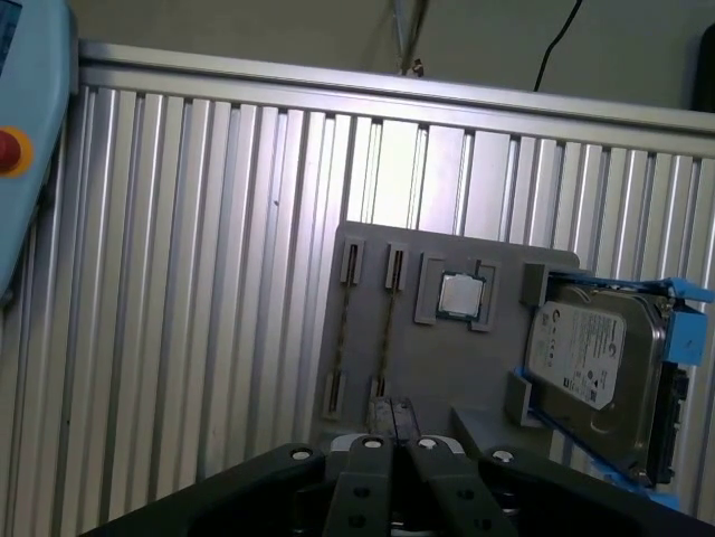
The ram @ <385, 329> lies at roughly 14.4 in from the camera.
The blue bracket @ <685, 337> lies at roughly 8.6 in from the camera.
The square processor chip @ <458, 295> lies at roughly 14.0 in from the camera.
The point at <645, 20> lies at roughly 31.3 in from the camera.
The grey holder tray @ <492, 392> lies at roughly 14.6 in from the camera.
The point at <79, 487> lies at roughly 14.9 in from the camera.
